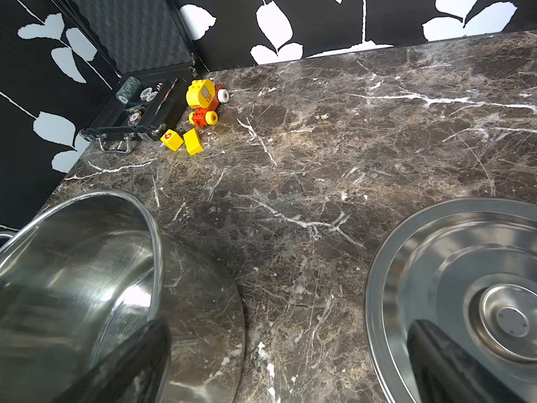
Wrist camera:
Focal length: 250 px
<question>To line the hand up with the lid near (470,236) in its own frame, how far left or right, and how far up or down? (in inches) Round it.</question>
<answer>Right 8 inches, down 3 inches.</answer>
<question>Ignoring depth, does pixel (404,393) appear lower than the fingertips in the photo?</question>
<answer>Yes.</answer>
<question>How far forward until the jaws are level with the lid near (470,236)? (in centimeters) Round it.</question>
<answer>17 centimeters.</answer>
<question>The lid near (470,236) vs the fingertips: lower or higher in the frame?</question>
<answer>Higher.</answer>
